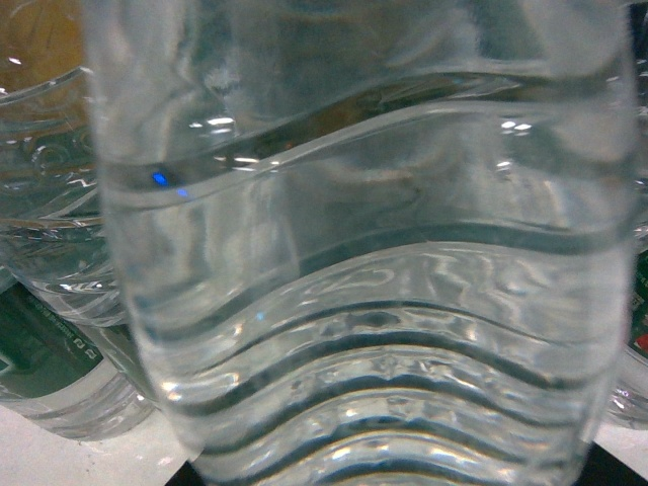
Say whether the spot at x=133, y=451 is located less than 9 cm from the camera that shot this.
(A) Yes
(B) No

(B)

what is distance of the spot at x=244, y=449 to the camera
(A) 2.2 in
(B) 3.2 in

(B)

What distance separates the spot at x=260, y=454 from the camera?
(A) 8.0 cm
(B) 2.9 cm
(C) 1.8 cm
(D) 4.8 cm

(A)

